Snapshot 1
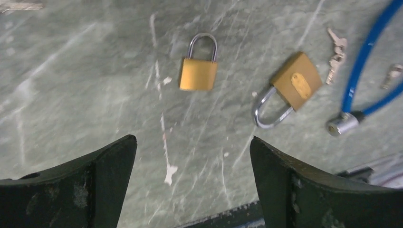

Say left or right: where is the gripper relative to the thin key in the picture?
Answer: left
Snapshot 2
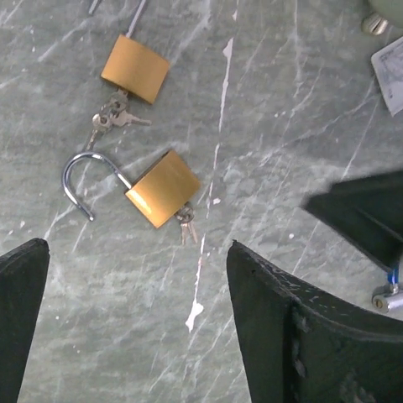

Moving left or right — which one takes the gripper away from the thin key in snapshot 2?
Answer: right
